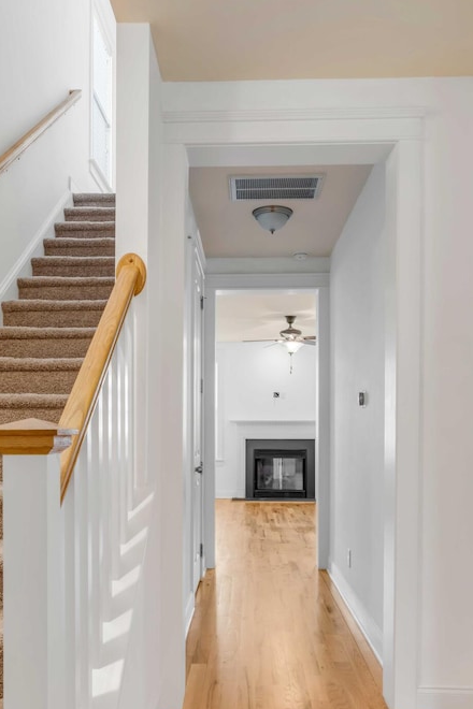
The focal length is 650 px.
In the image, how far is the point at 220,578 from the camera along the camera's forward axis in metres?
4.73

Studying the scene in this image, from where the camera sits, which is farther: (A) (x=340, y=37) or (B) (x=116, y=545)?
(A) (x=340, y=37)

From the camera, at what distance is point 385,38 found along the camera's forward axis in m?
2.45

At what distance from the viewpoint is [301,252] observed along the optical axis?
5113 mm

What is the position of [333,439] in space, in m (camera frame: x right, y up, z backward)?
(0.76, -0.67, -5.05)

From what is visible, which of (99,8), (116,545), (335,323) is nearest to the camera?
(116,545)

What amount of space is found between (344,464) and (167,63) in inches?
109

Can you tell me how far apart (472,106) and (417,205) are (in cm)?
45

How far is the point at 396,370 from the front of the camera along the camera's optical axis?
2641mm

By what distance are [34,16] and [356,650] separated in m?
4.22

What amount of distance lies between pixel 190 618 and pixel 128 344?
86.2 inches

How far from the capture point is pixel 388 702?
8.42 feet

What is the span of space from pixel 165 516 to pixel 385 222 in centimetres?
162

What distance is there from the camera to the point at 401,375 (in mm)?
2624

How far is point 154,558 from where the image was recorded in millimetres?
2434

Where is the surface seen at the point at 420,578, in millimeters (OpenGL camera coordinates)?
(730, -889, -2533)

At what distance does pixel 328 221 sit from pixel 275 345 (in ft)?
19.5

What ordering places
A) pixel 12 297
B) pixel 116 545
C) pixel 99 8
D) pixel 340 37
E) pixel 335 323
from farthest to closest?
1. pixel 99 8
2. pixel 335 323
3. pixel 12 297
4. pixel 340 37
5. pixel 116 545

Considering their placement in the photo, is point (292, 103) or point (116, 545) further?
point (292, 103)

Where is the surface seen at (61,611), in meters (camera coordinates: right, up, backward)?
(-0.32, -0.48, -1.17)

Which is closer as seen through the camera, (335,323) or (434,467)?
(434,467)

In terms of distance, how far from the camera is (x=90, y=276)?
396 cm

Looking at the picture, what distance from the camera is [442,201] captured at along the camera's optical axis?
8.80 ft
